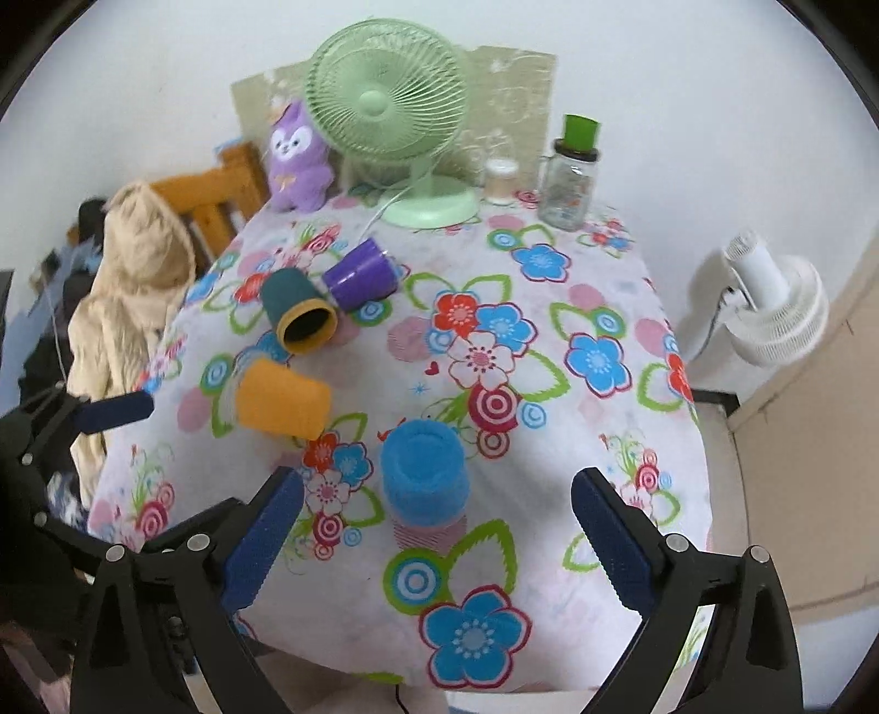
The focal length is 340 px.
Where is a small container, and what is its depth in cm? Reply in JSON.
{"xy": [569, 182], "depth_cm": 41.6}
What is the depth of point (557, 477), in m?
0.275
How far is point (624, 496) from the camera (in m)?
0.259
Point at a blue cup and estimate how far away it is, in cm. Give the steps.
Pixel: (426, 484)
Edges: (383, 477), (466, 470)
Size in the image = √((466 − 383)² + (477 − 470)²) = 83 px
Real size ≈ 5.2 cm
Depth = focal length × real size ÷ size in the image = 340 × 5.2 ÷ 83 = 21.3 cm
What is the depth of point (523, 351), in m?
0.350
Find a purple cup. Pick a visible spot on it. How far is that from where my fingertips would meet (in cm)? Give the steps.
Where the fingertips would meet: at (439, 468), depth ≈ 12.9 cm
Purple cup: at (364, 276), depth ≈ 35.4 cm
Ahead = object depth − fingertip depth = 35.4 − 12.9 = 22.5 cm
Right of the fingertips ≈ -8.0 cm
Down from the fingertips ≈ -14.5 cm
Total distance = √(ahead² + right² + down²) = √(22.5² + (-8.0)² + (-14.5)²) = 27.9 cm
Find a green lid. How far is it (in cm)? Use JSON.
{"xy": [581, 132], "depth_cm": 35.5}
